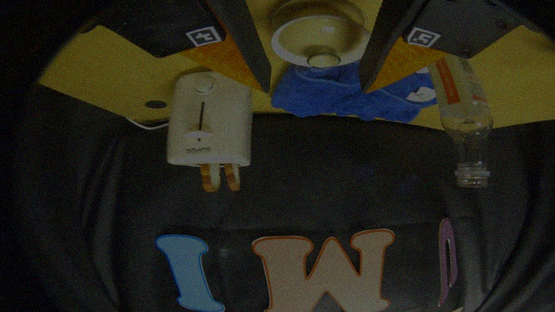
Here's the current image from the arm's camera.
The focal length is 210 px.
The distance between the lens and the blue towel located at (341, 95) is 0.345 meters.
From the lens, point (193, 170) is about 0.508 meters away.
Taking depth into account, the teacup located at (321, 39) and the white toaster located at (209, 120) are 0.202 meters apart.
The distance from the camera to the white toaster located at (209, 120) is 0.285 meters.
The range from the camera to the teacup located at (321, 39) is 0.143 meters.
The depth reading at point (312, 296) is 0.419 meters.
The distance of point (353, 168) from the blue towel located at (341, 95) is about 0.248 meters.
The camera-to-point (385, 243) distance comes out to 0.425 meters.
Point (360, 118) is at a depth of 0.509 meters.
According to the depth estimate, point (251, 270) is 0.455 meters from the camera.
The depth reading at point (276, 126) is 0.549 meters.
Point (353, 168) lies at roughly 0.507 meters from the camera.
